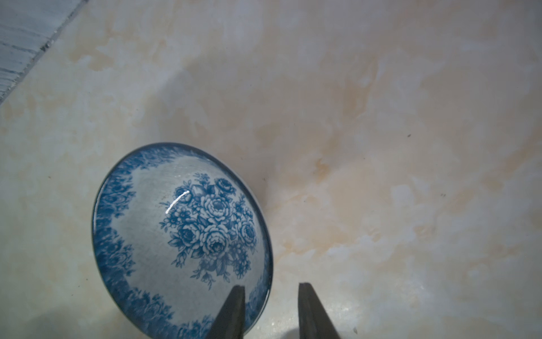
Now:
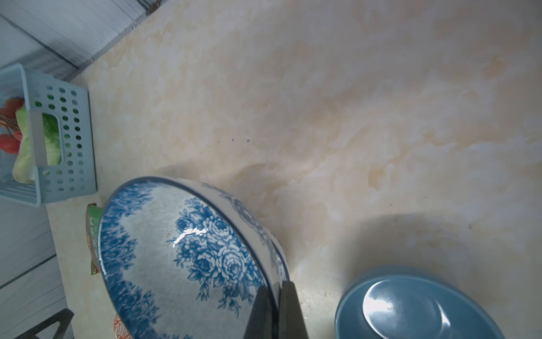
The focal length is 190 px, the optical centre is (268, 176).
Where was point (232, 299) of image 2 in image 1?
moved
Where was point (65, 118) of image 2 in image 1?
out of view
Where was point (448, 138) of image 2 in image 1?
[308, 243]
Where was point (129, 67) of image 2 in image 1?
out of view
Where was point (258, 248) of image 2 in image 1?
moved
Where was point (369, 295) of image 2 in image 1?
out of view
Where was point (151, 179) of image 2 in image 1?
moved
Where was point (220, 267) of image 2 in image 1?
moved
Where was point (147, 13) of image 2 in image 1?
out of view
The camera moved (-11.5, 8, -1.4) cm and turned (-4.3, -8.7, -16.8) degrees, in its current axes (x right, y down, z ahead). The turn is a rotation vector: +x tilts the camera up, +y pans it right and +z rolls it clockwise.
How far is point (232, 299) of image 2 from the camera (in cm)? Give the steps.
Same point in image 1: it moved, so can't triangulate
Estimated depth ≈ 13.2 cm
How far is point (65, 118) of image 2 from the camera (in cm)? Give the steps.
Same point in image 1: out of view, so can't triangulate
Estimated depth ≈ 33.1 cm
